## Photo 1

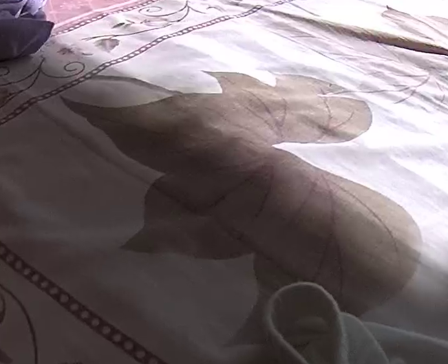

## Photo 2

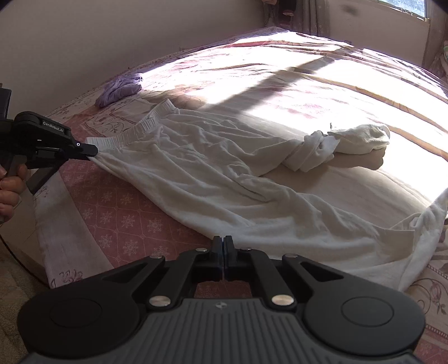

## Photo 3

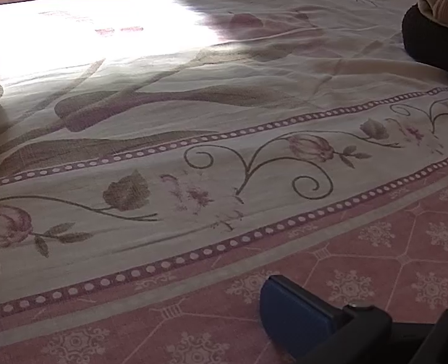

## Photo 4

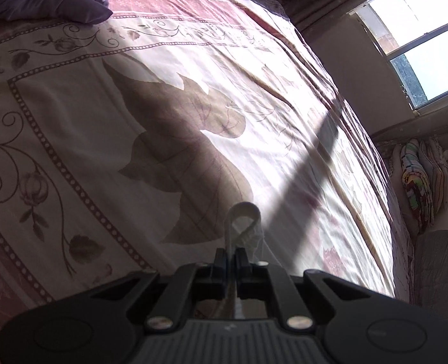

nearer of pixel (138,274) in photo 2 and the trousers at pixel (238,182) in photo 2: pixel (138,274) in photo 2
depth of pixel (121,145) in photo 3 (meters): 0.21
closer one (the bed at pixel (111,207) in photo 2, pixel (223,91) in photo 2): bed at pixel (111,207) in photo 2
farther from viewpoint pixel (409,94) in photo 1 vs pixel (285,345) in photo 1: pixel (409,94) in photo 1
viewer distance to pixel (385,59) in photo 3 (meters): 0.33
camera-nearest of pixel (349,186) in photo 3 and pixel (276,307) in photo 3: pixel (276,307) in photo 3
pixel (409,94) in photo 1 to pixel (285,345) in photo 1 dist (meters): 0.26
